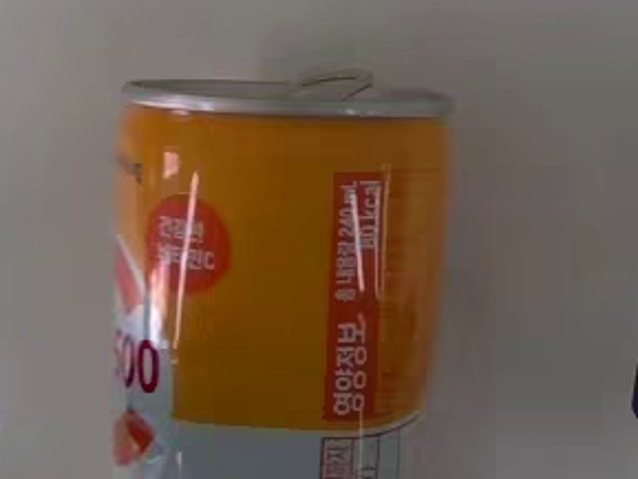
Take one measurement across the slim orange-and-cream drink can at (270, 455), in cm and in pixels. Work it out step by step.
Actual size ≈ 4.4 cm
Opposite edges: (114, 453), (408, 458)
Size in the image = √((408 - 114)² + (458 - 453)²) = 294 px
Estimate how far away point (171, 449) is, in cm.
12.1
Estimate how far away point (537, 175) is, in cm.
16.1
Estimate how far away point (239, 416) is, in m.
0.12
